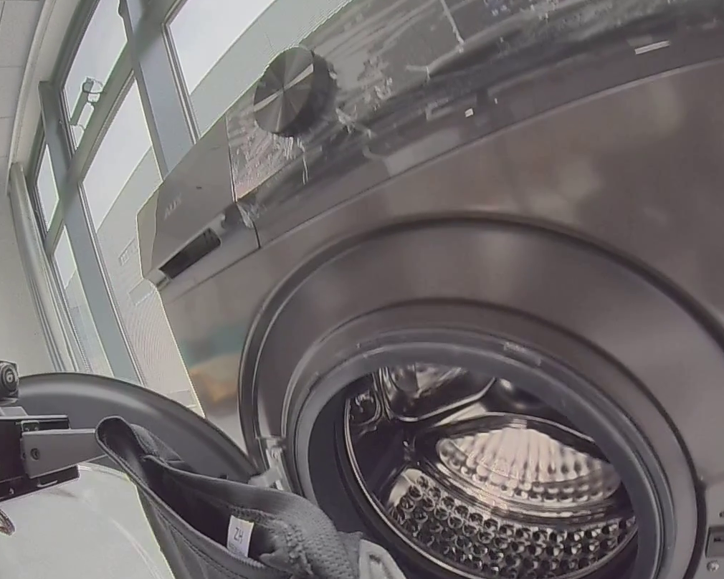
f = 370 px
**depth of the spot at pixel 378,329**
Maybe 25.5 centimeters.

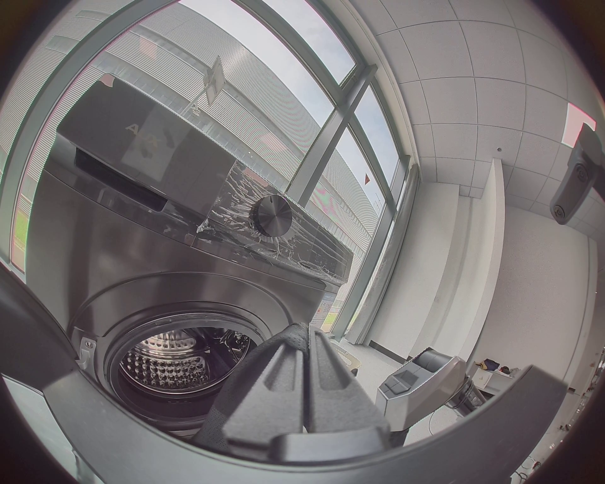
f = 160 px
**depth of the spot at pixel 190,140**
Maybe 14.3 centimeters.

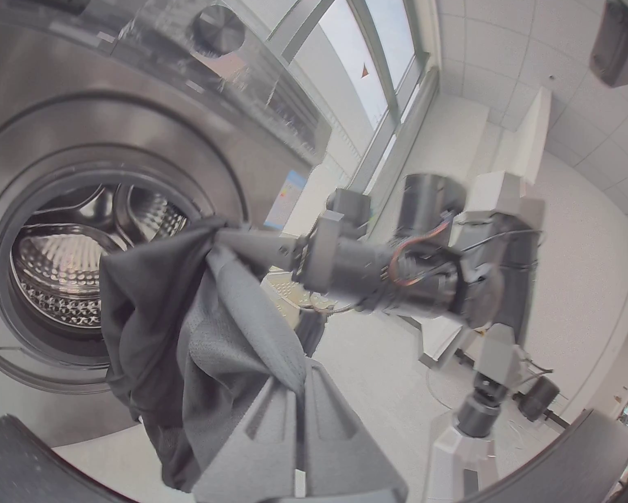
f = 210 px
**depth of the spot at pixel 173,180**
Maybe 21.8 centimeters.

